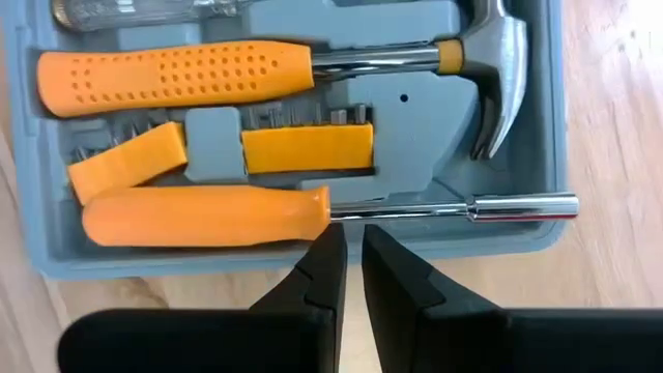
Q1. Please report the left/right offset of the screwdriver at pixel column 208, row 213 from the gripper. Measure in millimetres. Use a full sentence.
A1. The sideways correction needed to align the end effector with the screwdriver at pixel column 208, row 213 is 55 millimetres to the left.

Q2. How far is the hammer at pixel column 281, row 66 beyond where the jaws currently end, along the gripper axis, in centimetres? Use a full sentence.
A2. Along the gripper's pointing direction, the hammer at pixel column 281, row 66 lies ahead of the fingertips by 3.3 centimetres.

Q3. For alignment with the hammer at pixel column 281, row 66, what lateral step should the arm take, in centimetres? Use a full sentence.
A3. The arm's lateral step to align the jaws with the hammer at pixel column 281, row 66 is 2.9 centimetres to the left.

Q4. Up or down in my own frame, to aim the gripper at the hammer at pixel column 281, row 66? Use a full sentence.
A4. To aim directly at the hammer at pixel column 281, row 66, the end effector must shift, in its own frame, up.

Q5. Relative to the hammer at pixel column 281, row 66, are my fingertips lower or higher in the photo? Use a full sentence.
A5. In the photo, the fingertips appear lower than the hammer at pixel column 281, row 66.

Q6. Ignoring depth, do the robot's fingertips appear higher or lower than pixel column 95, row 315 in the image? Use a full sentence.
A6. The robot's fingertips are higher in the image.

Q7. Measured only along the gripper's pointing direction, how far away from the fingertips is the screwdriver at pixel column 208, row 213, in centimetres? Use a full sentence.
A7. The forward offset of the screwdriver at pixel column 208, row 213 from the gripper's fingertips along the gripper's pointing direction is 1.5 centimetres.

